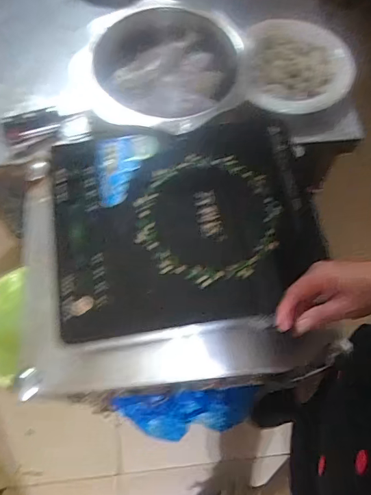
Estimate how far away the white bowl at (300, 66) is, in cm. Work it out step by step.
Edges: (247, 66), (356, 66)
True span ≈ 21.3 cm
Apparent span = 356 − 247 = 109 px
Focal length ≈ 400 px
Distance from the camera = focal length × true span / apparent span = 400 × 21.3 / 109 = 78.2 cm
